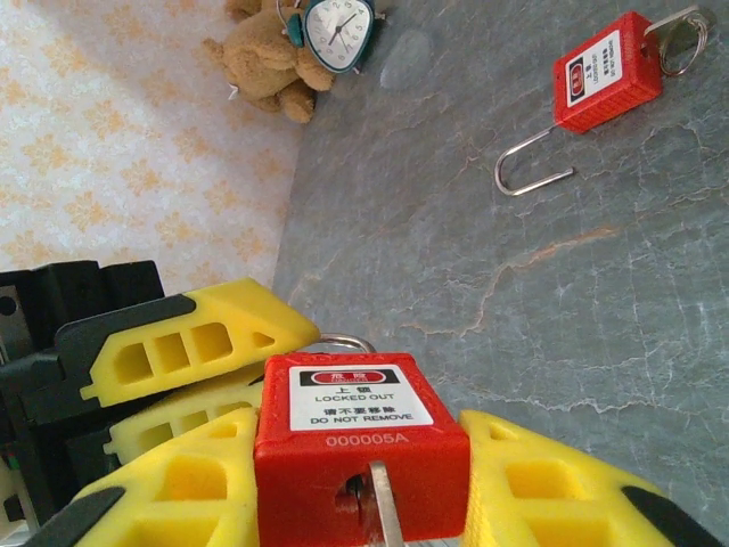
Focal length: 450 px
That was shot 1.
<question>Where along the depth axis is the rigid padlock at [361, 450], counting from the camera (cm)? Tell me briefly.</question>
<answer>About 7 centimetres.</answer>
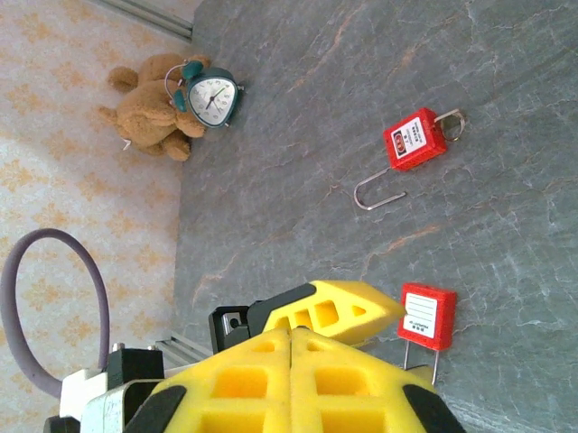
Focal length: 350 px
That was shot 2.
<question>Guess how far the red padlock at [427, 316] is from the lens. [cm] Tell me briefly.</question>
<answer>28 centimetres.</answer>
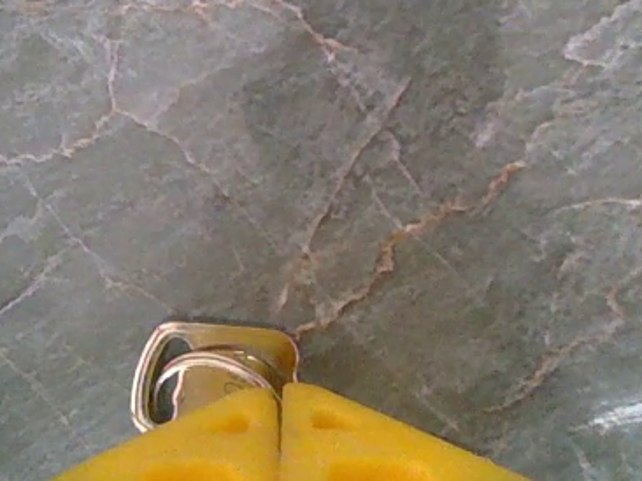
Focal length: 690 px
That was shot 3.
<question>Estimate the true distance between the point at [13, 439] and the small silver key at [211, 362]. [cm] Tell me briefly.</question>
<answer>4 centimetres</answer>
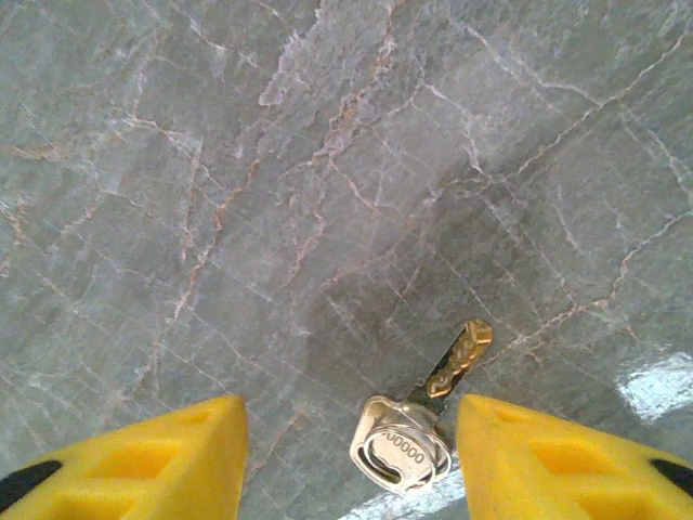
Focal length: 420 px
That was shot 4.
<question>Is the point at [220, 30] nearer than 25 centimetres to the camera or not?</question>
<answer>yes</answer>
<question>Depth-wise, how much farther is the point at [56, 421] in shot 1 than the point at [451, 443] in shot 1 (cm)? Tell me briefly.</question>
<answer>Estimated 5 centimetres.</answer>
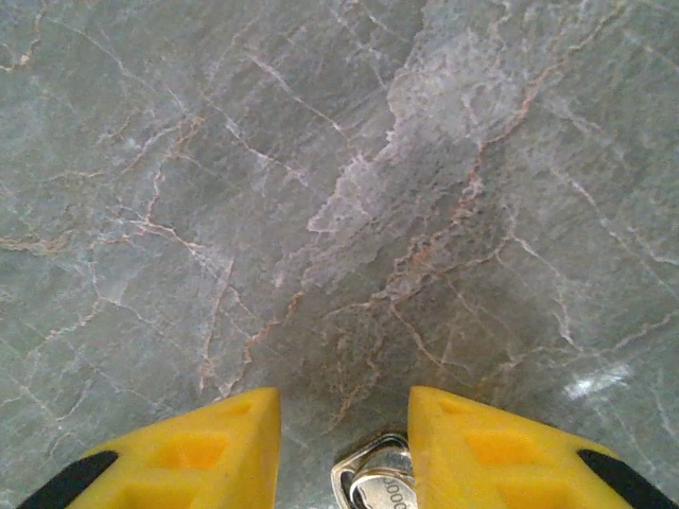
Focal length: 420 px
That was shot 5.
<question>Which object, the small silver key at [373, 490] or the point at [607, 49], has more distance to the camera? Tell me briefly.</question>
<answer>The small silver key at [373, 490] is more distant.</answer>
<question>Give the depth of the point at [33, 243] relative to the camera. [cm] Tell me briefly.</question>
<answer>The camera is 11 centimetres from the point at [33, 243].</answer>
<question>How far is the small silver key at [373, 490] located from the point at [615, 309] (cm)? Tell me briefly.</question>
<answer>Approximately 7 centimetres.</answer>
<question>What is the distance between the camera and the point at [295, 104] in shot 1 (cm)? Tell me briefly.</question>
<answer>I'd estimate 67 centimetres.</answer>
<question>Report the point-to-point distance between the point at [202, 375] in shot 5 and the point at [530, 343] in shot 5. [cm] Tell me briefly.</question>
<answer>Just about 8 centimetres.</answer>
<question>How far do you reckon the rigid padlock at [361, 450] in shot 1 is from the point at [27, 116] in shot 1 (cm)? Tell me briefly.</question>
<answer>Close to 76 centimetres.</answer>
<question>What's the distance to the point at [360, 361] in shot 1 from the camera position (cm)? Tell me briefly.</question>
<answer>That's 10 centimetres.</answer>
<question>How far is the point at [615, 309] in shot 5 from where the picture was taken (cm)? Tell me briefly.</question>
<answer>Looks like 8 centimetres.</answer>
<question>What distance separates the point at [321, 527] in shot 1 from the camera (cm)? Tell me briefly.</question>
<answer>That's 8 centimetres.</answer>
